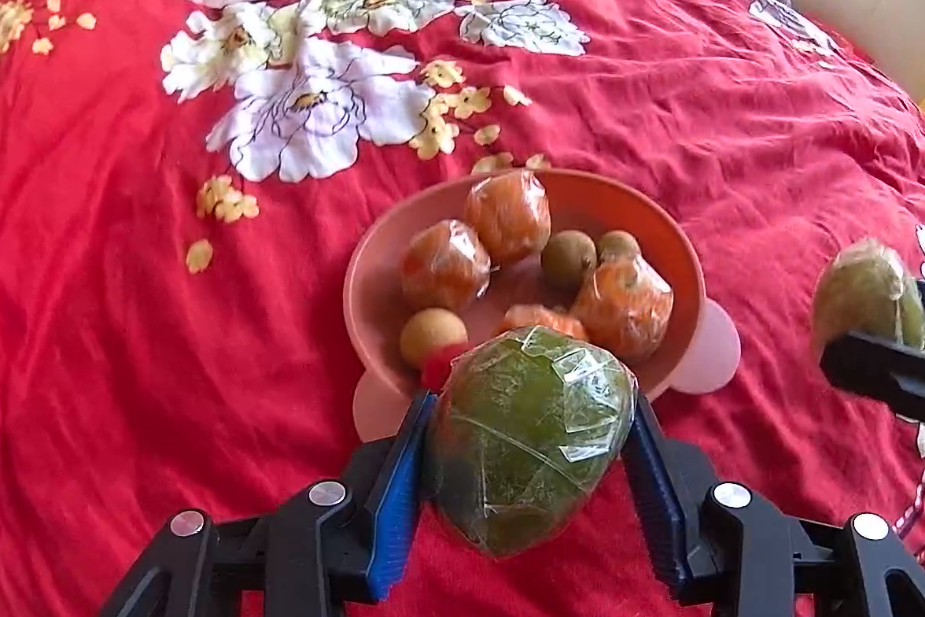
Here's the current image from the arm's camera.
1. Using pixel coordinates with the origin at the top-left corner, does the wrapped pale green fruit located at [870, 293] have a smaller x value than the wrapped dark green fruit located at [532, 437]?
No.
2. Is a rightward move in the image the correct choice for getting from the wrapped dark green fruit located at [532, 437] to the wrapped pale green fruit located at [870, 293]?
Yes.
